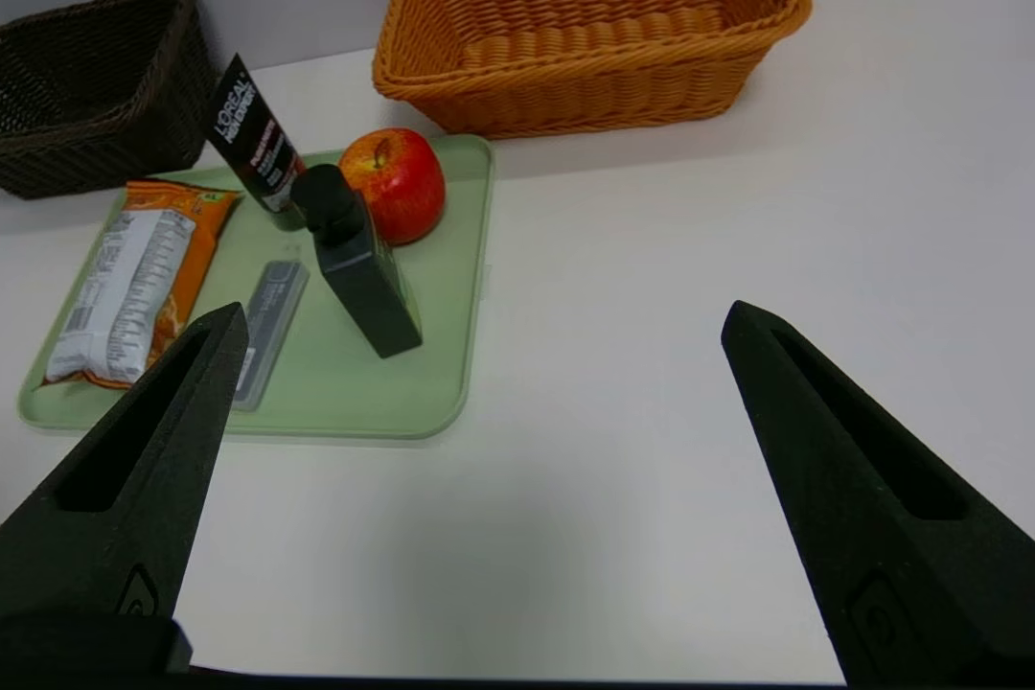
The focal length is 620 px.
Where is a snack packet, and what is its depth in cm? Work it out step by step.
Location: (141, 286)
Edge pixels: (91, 265), (191, 308)
Span in the image = √((191 − 91)² + (308 − 265)²) = 109 px
Actual span ≈ 8.1 cm
Distance from the camera = focal length × actual span / span in the image = 620 × 8.1 / 109 = 46.1 cm
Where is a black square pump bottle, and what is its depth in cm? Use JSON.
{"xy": [358, 266], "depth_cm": 35.1}
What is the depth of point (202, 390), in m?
0.097
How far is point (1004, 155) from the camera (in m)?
0.381
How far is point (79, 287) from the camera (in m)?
0.566
